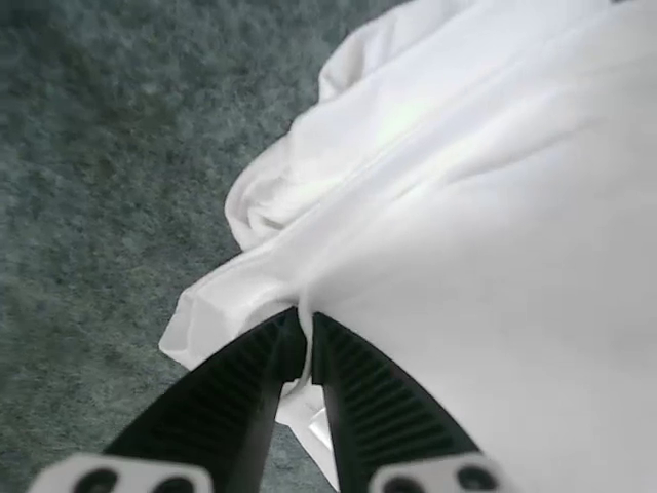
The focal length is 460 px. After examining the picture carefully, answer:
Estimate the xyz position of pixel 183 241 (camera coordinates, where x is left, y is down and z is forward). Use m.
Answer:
(0.047, -0.002, 0.142)

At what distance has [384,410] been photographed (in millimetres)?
94

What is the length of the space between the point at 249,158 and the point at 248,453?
75 mm

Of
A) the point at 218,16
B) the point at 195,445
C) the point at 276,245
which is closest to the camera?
the point at 195,445

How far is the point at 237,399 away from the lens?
0.095 metres

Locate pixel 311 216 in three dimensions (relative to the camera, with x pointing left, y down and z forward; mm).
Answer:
(7, -8, 127)

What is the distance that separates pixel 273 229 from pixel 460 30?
6.8 centimetres

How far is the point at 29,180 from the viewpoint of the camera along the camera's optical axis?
0.438 ft

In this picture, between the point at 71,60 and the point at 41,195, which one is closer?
the point at 71,60

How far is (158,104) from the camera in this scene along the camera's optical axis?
12.0 cm

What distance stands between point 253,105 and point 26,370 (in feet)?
0.452

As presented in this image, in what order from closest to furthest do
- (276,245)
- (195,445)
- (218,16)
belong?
(195,445), (218,16), (276,245)

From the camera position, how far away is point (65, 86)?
0.119 metres

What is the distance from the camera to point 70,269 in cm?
15.0

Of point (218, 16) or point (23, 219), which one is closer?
point (218, 16)

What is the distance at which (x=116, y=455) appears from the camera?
0.076 metres

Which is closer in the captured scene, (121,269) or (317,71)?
(317,71)

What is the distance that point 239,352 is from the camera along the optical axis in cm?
11.0

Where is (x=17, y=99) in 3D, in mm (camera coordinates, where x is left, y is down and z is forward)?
(84, -39, 121)

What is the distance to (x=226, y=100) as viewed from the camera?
118 mm

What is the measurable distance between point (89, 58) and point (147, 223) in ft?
0.153

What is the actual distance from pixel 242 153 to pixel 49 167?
0.056 metres

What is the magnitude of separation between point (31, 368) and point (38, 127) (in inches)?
3.85
